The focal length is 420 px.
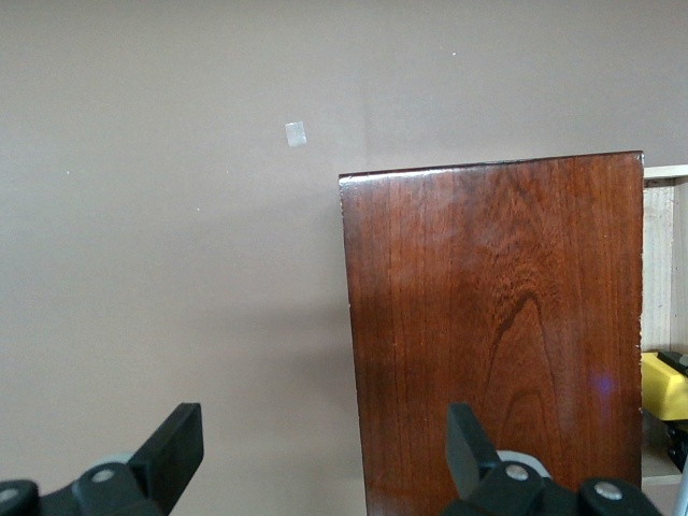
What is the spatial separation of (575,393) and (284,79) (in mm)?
489

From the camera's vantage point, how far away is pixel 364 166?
55.4 centimetres

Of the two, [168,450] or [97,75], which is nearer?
[168,450]

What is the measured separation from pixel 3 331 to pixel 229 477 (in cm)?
38.7

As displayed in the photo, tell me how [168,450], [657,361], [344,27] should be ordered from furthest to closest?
[344,27]
[657,361]
[168,450]

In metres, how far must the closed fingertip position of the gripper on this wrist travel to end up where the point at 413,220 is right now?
0.223

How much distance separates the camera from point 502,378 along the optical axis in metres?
0.370

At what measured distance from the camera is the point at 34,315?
589 millimetres

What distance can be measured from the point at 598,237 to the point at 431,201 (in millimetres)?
146

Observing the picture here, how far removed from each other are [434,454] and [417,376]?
77 millimetres

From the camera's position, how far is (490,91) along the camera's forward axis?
53.9cm

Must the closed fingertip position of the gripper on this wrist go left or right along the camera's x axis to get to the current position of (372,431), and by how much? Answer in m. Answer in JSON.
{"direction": "right", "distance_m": 0.033}

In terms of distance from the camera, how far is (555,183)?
0.347 metres

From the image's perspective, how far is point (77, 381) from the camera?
0.599 m

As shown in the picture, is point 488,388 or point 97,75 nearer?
point 488,388

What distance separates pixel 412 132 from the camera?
54.8 cm

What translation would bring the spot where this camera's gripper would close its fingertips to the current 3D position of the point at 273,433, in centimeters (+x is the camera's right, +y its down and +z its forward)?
(-9.7, 18.6, 43.9)

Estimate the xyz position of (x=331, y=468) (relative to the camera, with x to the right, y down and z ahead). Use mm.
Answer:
(-23, 302, 609)

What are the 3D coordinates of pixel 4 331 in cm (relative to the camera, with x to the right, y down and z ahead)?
(-49.1, 9.9, 59.3)

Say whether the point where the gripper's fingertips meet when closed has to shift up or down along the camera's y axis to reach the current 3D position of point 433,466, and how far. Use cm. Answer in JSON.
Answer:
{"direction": "down", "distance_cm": 12.5}

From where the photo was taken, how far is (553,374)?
0.368 meters

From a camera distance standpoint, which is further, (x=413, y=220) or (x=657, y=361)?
(x=657, y=361)

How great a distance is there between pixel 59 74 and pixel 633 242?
27.31 inches

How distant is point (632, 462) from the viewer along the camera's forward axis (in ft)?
1.240

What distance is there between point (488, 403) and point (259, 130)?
42.6 centimetres

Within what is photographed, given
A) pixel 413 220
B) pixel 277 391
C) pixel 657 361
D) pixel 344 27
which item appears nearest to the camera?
pixel 413 220

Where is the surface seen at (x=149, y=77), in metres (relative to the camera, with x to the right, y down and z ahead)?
(-0.260, -0.243, 0.544)
